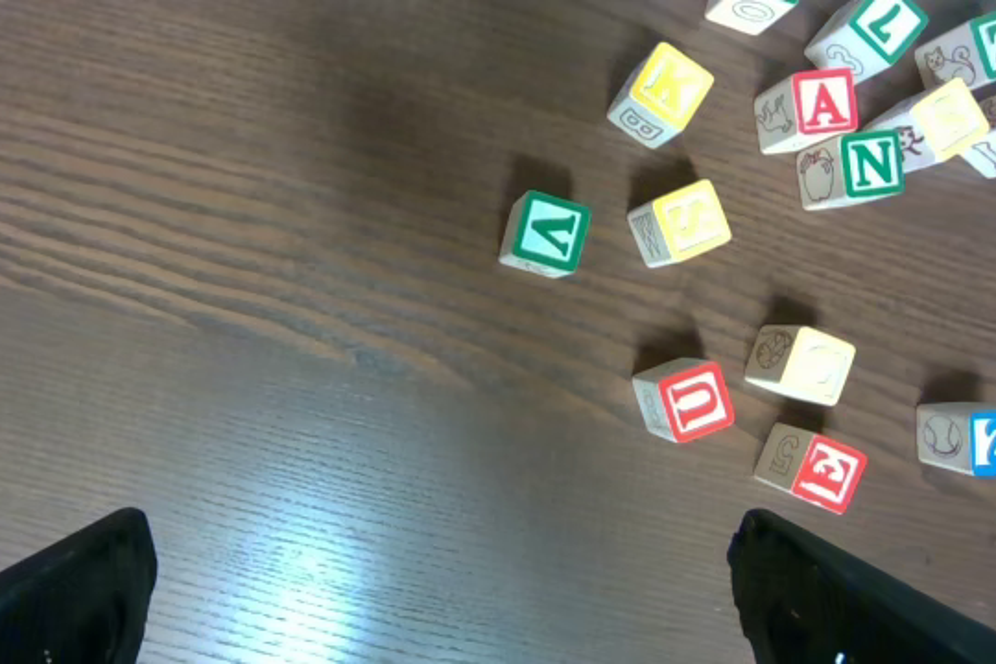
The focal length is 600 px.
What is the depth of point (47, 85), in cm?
27.4
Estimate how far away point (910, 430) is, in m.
0.31
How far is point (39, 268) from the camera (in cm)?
27.4
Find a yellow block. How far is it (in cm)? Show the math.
Location: (674, 83)
Edges: (642, 67), (699, 104)
Size in the image = sqrt((699 - 642)**2 + (104 - 67)**2) = 68 px
True size ~ 3.1 cm
Depth = focal length * true size / size in the image = 600 * 3.1 / 68 = 27.4 cm
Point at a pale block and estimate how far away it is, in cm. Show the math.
Location: (546, 231)
Edges: (535, 271), (555, 199)
Size in the image = sqrt((555 - 535)**2 + (271 - 199)**2) = 75 px
True size ~ 3.3 cm
Depth = focal length * true size / size in the image = 600 * 3.3 / 75 = 26.4 cm
